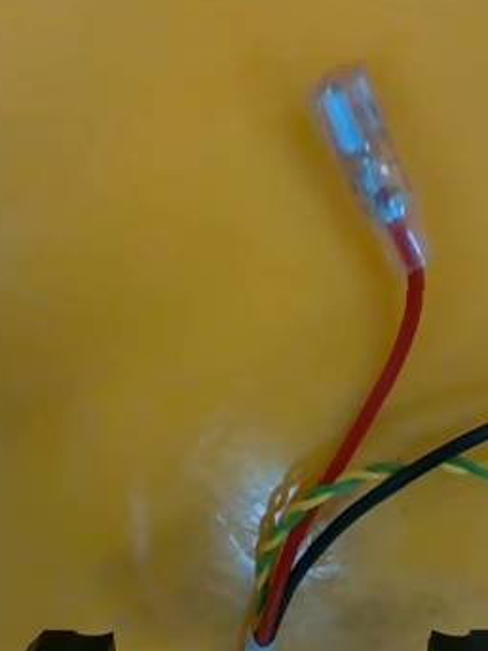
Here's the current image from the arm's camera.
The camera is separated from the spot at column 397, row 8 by 0.076 m.
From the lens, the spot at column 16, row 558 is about 0.108 m away.
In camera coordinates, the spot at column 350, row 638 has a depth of 0.118 m.
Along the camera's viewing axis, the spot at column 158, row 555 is 0.109 m out.
